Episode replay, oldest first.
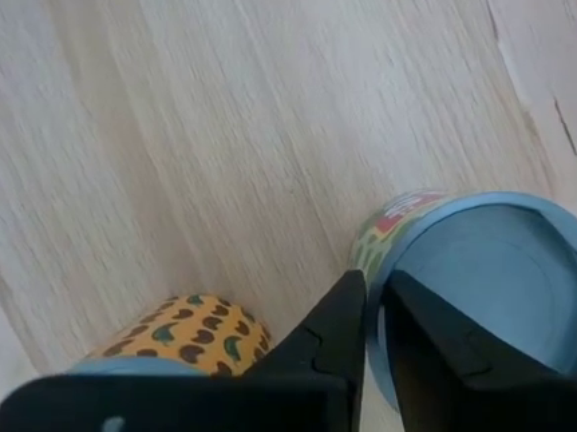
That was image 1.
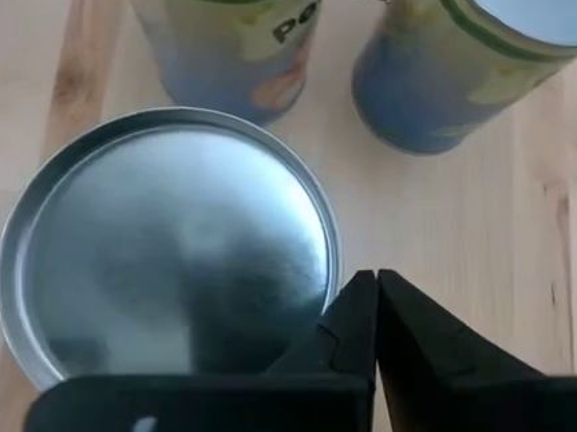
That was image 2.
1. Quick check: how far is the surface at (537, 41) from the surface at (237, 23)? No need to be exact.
85 mm
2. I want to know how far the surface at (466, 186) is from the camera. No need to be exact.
255 mm
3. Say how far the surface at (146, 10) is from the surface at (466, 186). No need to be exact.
196 mm
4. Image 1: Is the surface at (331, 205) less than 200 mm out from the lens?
yes
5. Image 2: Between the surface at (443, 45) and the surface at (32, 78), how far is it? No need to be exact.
216 mm
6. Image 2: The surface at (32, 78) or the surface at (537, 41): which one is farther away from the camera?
the surface at (32, 78)
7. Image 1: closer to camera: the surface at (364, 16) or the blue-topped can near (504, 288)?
the blue-topped can near (504, 288)
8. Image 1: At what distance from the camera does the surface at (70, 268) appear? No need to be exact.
166 mm
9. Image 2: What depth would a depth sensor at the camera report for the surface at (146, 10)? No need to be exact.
140 mm
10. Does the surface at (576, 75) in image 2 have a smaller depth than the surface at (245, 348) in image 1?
no
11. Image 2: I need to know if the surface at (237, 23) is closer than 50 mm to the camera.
no
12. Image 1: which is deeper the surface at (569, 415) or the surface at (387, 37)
the surface at (387, 37)
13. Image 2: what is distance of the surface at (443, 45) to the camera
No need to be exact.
133 mm
